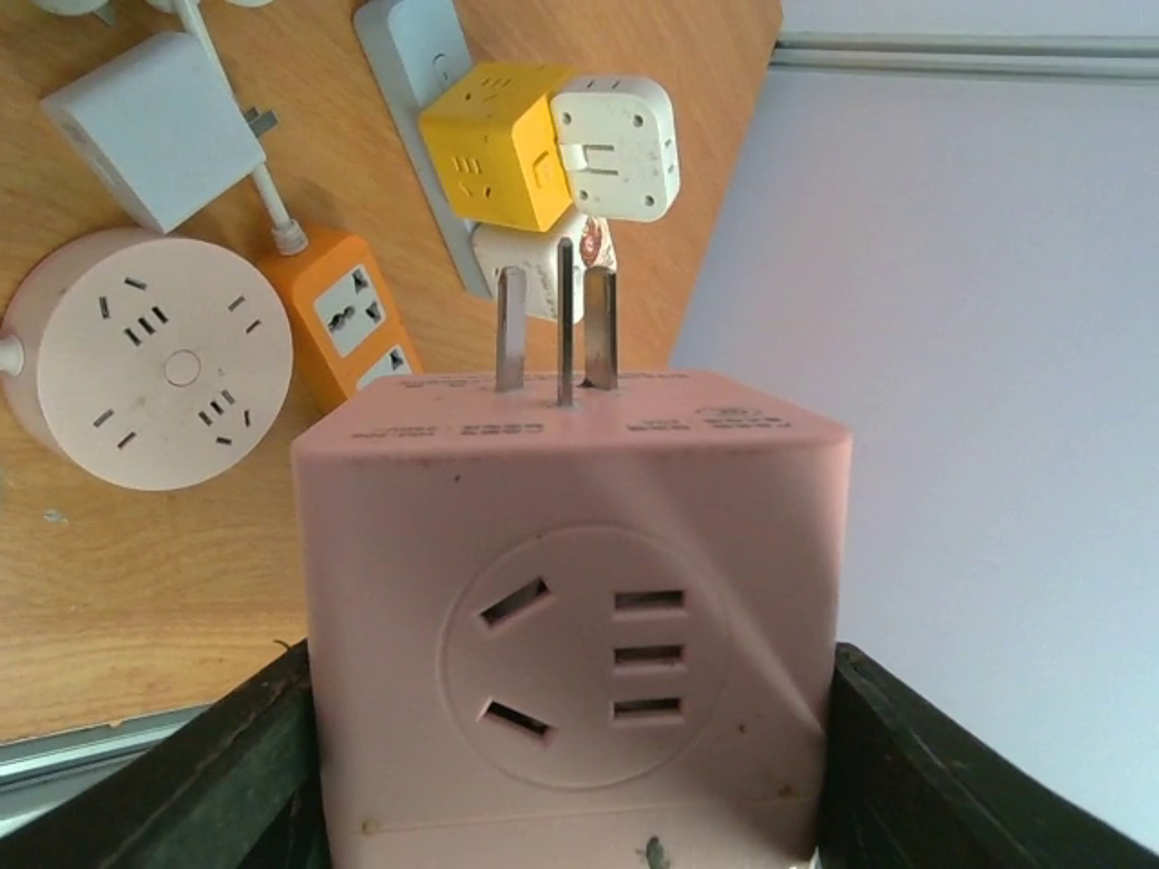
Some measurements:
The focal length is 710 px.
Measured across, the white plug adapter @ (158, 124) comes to 55mm.
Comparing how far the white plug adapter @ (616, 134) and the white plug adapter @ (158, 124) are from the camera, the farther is the white plug adapter @ (616, 134).
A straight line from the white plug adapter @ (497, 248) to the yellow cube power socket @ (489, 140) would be 72mm long.
